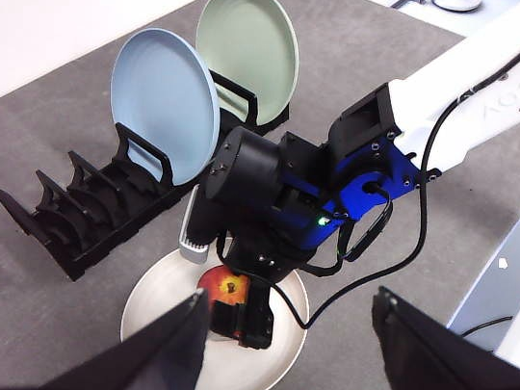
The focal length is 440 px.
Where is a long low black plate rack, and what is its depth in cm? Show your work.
Location: (80, 221)
Endpoints: (33, 236), (153, 144)
Apparent span = sqrt((153 - 33)**2 + (236 - 144)**2) = 151 px
Actual span ~ 17.5 cm
Distance = focal length * actual span / apparent span = 440 * 17.5 / 151 = 51.0 cm
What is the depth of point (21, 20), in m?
0.72
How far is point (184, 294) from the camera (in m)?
0.52
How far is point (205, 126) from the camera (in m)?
0.56
